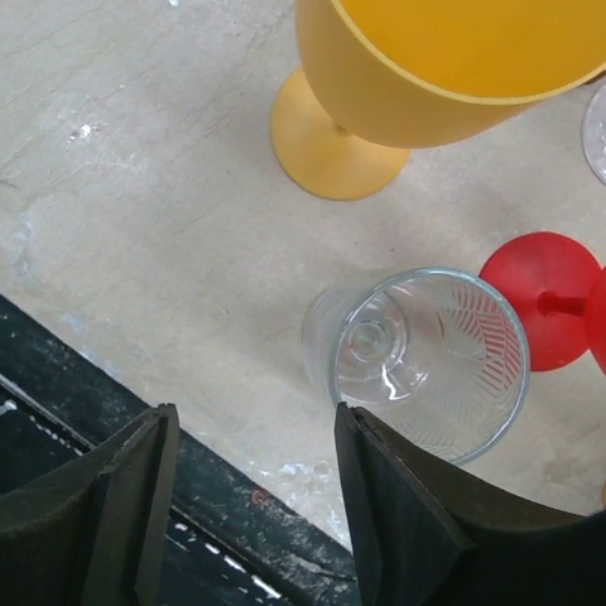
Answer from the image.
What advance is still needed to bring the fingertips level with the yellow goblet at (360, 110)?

Approx. 2.5 inches.

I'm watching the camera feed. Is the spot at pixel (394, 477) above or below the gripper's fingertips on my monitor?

Below.

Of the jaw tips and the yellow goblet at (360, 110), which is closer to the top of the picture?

The yellow goblet at (360, 110).

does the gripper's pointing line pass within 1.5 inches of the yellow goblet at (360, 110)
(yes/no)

No.

